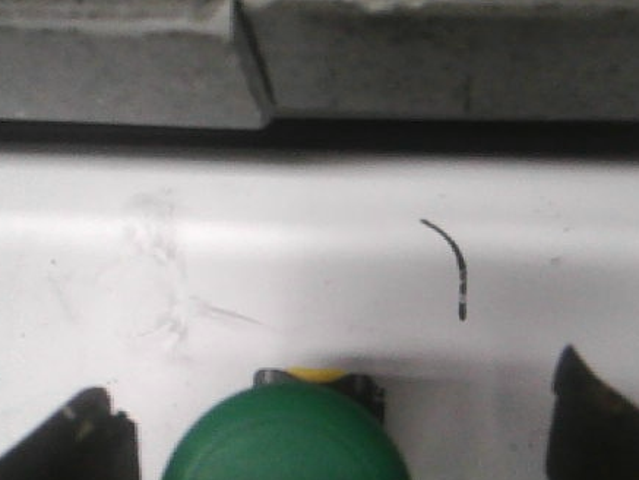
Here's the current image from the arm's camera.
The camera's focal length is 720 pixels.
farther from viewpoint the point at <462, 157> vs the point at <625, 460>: the point at <462, 157>
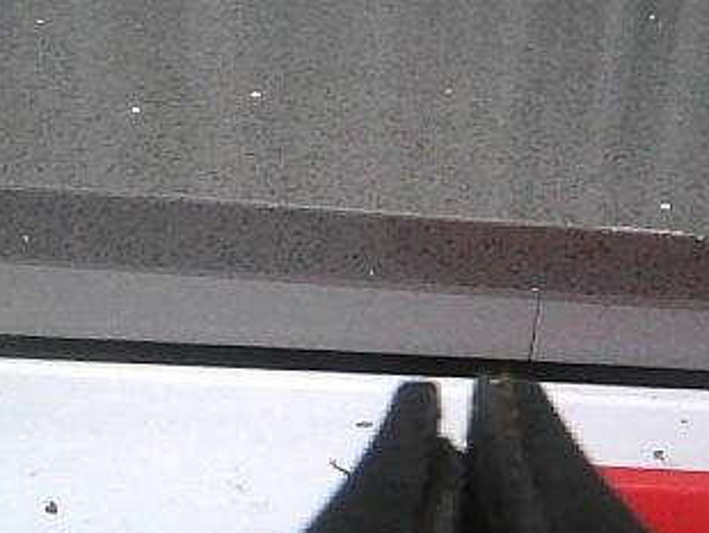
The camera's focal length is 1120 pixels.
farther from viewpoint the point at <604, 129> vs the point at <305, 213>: the point at <604, 129>
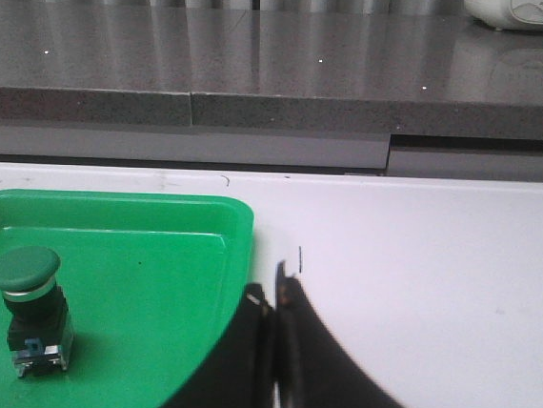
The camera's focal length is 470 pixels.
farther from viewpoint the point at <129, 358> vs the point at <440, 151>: the point at <440, 151>
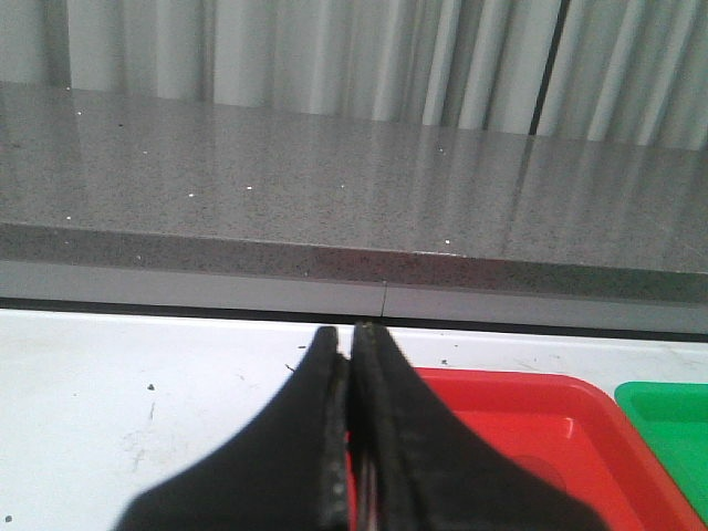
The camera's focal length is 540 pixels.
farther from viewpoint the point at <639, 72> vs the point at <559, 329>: the point at <639, 72>
